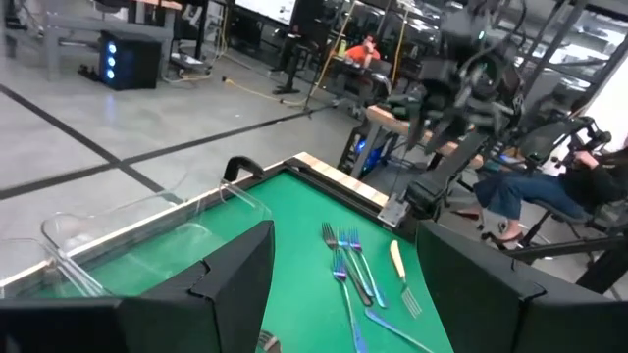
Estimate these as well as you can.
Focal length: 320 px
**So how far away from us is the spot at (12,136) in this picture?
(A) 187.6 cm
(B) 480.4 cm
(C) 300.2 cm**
(A) 187.6 cm

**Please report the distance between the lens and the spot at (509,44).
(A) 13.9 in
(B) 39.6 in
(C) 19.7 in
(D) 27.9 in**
(C) 19.7 in

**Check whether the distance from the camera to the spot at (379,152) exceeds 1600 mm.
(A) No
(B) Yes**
(B) Yes

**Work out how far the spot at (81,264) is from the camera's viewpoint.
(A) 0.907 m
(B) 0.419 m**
(B) 0.419 m

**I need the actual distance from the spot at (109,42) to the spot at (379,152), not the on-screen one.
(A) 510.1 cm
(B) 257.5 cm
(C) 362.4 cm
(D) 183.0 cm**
(B) 257.5 cm

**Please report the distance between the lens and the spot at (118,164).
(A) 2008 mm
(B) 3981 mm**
(A) 2008 mm

